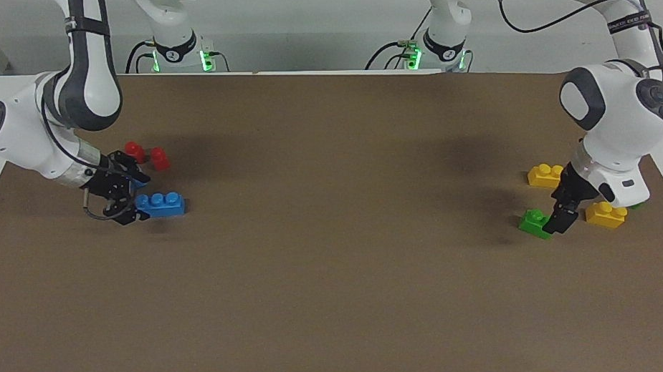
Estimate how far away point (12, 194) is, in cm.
99.7
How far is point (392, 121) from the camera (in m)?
1.152
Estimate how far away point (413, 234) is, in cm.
96.5
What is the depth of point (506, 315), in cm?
86.1
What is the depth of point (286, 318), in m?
0.855
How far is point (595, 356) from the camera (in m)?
0.823
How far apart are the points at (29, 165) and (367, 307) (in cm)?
65.3
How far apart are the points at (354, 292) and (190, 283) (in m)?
0.332
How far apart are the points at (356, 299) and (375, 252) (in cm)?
11.1
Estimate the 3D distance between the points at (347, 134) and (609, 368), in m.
0.711
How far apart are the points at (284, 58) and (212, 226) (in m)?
1.223
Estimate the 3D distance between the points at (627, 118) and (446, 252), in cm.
43.0
